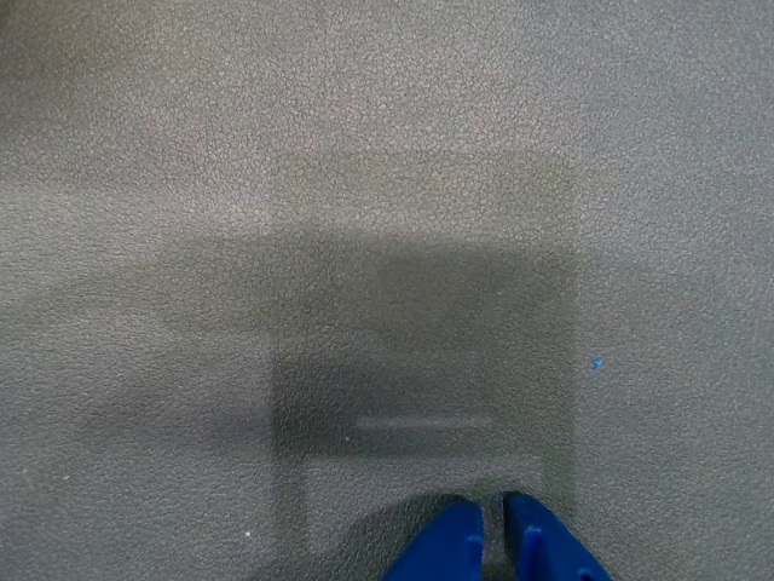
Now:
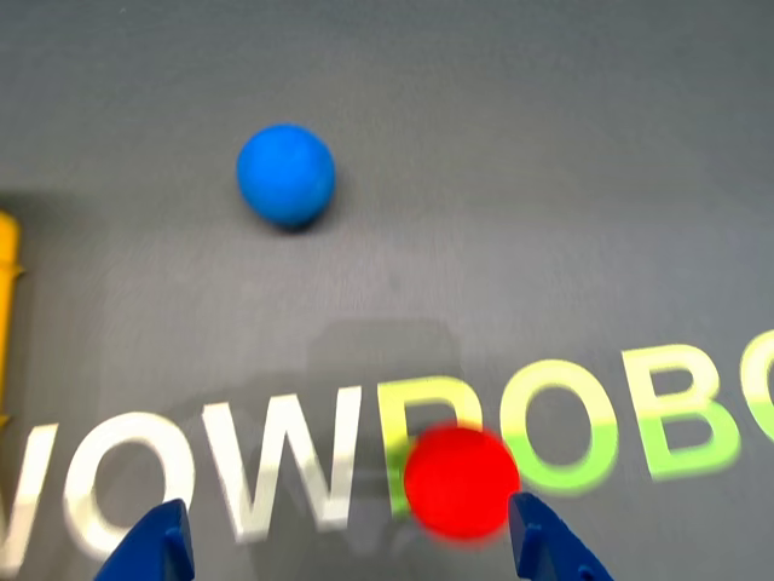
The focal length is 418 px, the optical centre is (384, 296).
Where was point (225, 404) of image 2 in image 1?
out of view
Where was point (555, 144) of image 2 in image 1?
out of view
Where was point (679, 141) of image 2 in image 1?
out of view
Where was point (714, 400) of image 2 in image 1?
out of view
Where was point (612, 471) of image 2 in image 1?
out of view
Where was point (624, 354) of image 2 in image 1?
out of view
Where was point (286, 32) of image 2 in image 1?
out of view
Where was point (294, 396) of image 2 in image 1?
out of view
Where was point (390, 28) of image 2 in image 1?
out of view
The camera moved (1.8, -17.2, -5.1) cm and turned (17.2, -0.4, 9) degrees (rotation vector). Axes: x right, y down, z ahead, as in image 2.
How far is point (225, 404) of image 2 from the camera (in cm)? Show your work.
Same point in image 1: out of view, so can't triangulate
Depth by eye ≈ 20.2 cm
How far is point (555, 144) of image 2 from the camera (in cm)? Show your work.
Same point in image 1: out of view, so can't triangulate
Depth by eye ≈ 24.4 cm
